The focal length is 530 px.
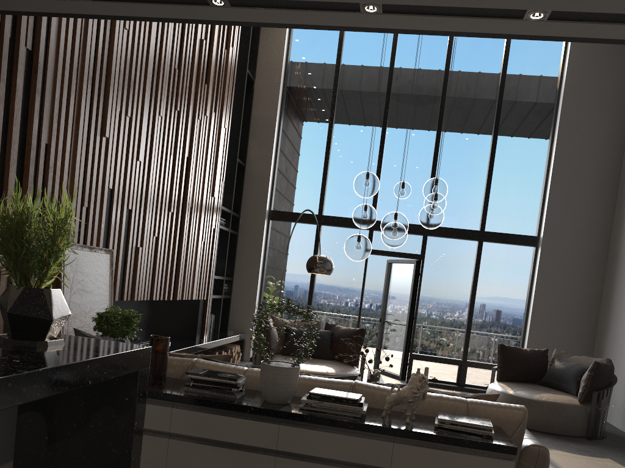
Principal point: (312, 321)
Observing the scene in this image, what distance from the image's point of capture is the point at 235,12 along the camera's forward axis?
8.71ft

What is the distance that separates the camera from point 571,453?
5.32 metres

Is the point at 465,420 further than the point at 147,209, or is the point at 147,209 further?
the point at 147,209

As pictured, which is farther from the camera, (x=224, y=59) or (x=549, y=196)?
(x=549, y=196)

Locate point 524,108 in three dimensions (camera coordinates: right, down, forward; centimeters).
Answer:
(327, -328, 824)

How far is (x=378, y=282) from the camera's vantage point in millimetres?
25911

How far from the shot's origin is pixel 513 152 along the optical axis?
8.30 m

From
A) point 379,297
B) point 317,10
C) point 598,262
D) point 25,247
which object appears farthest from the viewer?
point 379,297

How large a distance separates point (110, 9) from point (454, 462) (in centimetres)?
289

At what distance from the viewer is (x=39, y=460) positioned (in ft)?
4.15

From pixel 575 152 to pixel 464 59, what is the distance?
225cm

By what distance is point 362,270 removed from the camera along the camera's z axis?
872 centimetres

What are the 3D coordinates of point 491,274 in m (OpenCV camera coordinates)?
(2.82, -0.73, 8.42)

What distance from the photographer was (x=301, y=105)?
8751 mm

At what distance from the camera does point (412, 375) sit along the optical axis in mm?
2791

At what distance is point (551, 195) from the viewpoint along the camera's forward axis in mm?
7983

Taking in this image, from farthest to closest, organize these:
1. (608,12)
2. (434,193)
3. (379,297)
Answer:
(379,297) > (434,193) > (608,12)

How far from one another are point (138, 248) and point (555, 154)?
626 centimetres

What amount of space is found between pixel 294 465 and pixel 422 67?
7673 mm

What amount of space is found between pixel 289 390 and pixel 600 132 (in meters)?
7.36

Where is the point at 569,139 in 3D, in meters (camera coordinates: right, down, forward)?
(3.81, -2.69, 7.91)

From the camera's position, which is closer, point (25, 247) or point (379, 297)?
point (25, 247)

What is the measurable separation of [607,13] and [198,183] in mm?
4845
